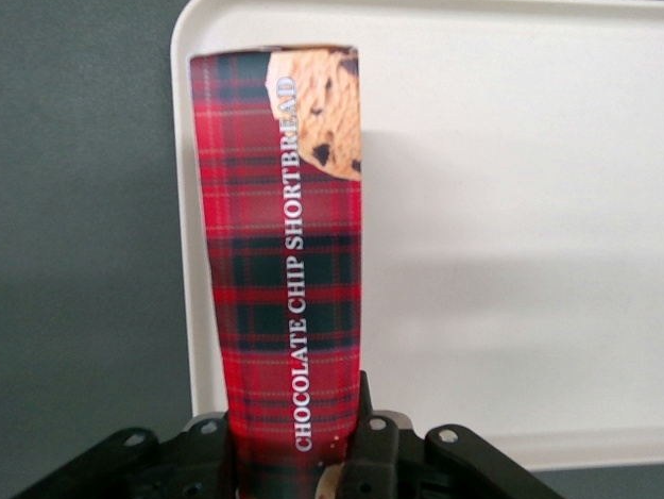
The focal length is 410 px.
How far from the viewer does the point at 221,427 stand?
4.53 inches

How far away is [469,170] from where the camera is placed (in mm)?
232

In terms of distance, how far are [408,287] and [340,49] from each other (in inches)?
6.51

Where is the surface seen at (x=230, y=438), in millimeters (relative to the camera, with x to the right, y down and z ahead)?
(-28, 52, 111)

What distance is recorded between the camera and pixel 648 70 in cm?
23.4

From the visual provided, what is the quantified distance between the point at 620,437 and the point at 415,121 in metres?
0.244

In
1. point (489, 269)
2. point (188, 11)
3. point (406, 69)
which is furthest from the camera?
point (489, 269)

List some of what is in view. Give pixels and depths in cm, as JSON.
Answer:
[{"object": "red cookie box", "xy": [282, 260], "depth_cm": 10.2}, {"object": "pale tray", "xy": [500, 237], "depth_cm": 24.0}]

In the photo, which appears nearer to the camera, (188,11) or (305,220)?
(305,220)

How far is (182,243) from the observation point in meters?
0.223

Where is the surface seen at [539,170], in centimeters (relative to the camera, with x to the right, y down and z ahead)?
(12.0, -4.5, 23.7)

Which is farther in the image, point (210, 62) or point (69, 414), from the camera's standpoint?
point (69, 414)

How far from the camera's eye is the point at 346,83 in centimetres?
9.5

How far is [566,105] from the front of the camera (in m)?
0.233

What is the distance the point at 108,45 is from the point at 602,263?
0.985 feet

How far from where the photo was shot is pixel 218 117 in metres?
0.096

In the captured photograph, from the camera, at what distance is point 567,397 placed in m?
0.259

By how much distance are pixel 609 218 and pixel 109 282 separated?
0.952 ft
